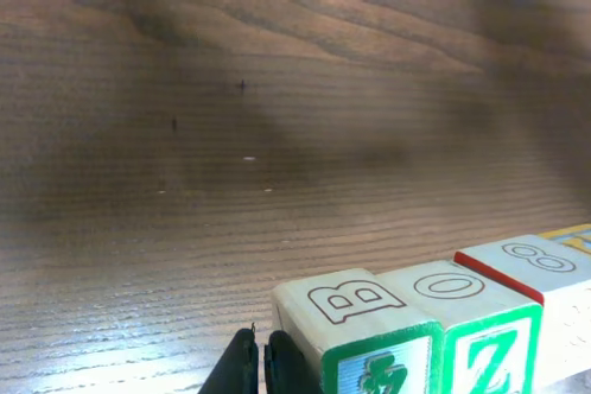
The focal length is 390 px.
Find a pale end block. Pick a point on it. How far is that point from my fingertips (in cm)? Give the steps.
Where the fingertips would meet: pixel (259, 350), depth: about 9.5 cm
Pale end block: pixel (368, 338), depth: about 7.7 cm
Ahead = object depth - fingertip depth = 7.7 - 9.5 = -1.8 cm
Right of the fingertips: about 2.2 cm
Down from the fingertips: about -0.9 cm
Straight-line distance = sqrt(ahead^2 + right^2 + down^2) = sqrt((-1.8)^2 + 2.2^2 + (-0.9)^2) = 3.0 cm
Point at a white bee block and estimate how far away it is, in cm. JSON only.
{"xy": [571, 280], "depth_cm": 9.5}
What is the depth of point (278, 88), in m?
0.19
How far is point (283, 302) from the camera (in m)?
0.10
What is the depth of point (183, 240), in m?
0.17
